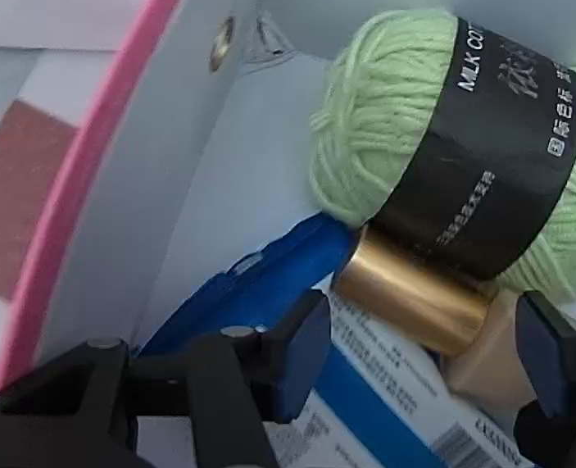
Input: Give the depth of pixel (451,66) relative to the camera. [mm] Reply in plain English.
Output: The scene depth at pixel (451,66) is 152 millimeters.
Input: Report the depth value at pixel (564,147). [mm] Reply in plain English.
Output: The range from the camera to pixel (564,147) is 151 millimeters.
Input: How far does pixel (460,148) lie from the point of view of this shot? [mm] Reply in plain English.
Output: Measured from the camera, pixel (460,148) is 151 millimeters away.
